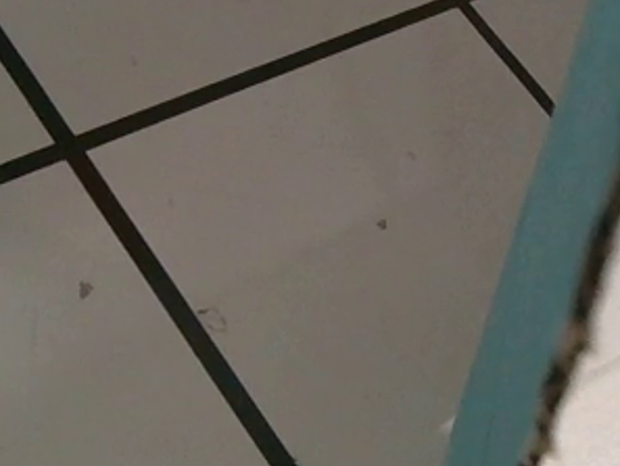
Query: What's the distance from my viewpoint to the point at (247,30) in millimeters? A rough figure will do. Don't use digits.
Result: one hundred ninety millimetres
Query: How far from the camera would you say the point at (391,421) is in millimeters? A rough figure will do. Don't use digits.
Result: one hundred forty-nine millimetres
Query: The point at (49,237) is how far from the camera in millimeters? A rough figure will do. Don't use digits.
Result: one hundred fifty-eight millimetres
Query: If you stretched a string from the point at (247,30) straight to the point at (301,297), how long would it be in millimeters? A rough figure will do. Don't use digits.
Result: sixty-six millimetres
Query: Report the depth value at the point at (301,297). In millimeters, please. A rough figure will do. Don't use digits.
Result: one hundred fifty-nine millimetres
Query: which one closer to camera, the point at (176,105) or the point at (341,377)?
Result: the point at (341,377)
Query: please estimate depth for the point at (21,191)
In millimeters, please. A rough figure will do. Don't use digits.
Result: one hundred sixty-two millimetres
